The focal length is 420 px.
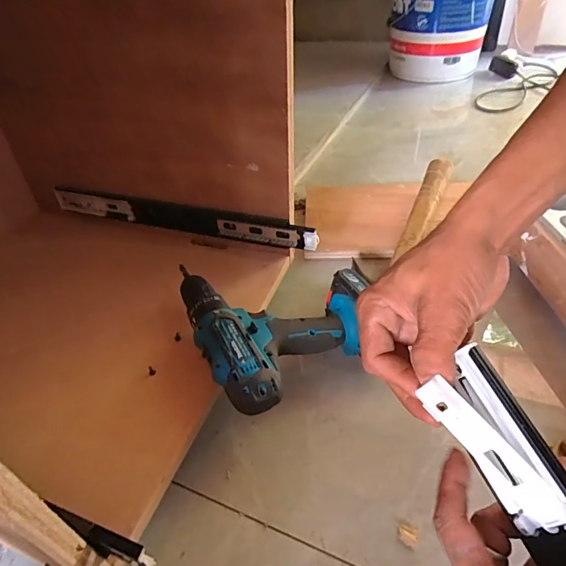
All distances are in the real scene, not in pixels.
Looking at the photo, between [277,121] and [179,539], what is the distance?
1.429 feet

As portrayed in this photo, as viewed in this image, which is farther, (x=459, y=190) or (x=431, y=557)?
(x=459, y=190)

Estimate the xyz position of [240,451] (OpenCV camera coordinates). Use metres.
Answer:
(-0.043, 0.174, 0.430)

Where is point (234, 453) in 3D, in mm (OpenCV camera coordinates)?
(-50, 175, 429)

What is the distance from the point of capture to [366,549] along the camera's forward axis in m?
0.359

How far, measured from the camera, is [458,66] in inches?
47.66

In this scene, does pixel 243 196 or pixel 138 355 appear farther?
pixel 243 196

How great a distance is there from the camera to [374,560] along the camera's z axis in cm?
35.3

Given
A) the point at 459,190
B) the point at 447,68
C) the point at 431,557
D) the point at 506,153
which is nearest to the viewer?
the point at 506,153

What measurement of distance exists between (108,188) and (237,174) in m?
0.234

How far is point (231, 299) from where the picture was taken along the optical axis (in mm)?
541

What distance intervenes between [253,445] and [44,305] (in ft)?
1.094

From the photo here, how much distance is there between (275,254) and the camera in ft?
1.996

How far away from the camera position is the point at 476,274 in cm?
25.7

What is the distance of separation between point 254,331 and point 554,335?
0.407 meters

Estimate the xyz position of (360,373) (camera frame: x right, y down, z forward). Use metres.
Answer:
(0.091, 0.106, 0.491)

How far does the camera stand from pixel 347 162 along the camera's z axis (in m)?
0.918

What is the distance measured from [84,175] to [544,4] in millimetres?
1448

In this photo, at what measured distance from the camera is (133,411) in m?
0.428

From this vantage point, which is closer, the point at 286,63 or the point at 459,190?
the point at 286,63

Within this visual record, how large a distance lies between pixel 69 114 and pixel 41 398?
0.397 m

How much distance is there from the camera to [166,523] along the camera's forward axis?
0.383m

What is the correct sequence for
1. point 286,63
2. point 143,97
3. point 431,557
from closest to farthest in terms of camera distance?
1. point 431,557
2. point 286,63
3. point 143,97
